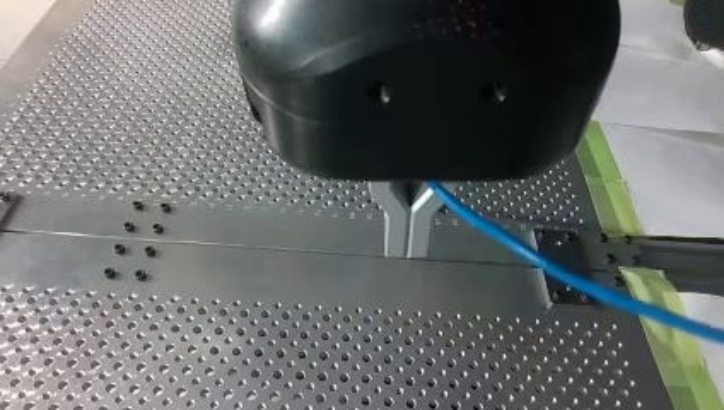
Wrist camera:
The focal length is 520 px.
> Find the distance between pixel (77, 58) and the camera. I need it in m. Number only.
0.740
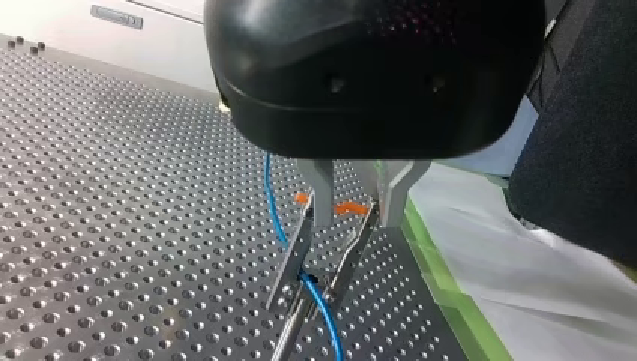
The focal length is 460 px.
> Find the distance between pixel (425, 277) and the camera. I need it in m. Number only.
0.483
